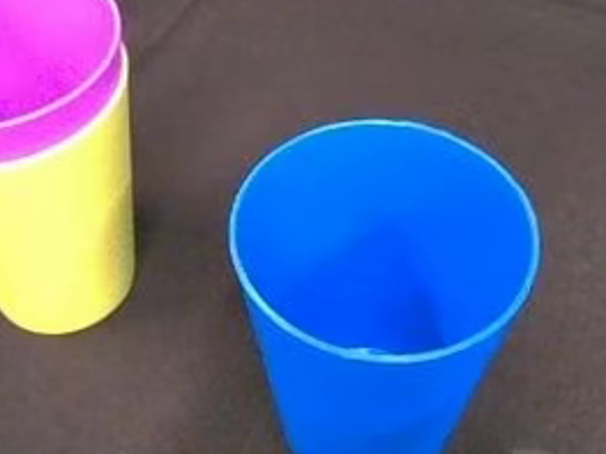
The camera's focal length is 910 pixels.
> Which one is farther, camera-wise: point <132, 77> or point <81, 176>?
Point <132, 77> is further away.
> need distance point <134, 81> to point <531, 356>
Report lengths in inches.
6.9in or so.
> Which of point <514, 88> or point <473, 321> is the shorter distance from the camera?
It looks like point <473, 321> is nearer.
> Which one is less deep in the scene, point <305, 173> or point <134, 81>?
Point <305, 173>, by the look of it.
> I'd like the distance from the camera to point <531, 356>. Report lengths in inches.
Somewhere near 10.4in.
